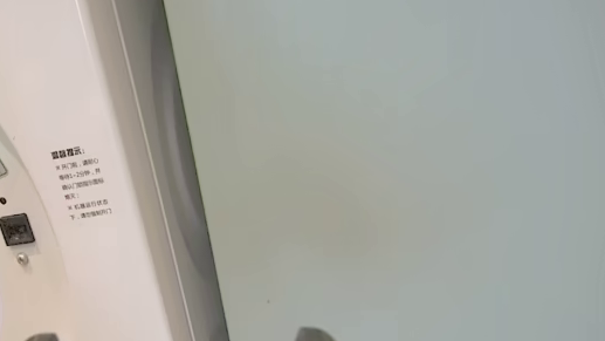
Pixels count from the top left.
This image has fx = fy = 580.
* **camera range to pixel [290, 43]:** 33.9 cm
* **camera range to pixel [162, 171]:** 36.1 cm
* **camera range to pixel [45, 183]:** 34.3 cm
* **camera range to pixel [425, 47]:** 34.7 cm
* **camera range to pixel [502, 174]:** 37.3 cm
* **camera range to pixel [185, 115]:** 35.3 cm
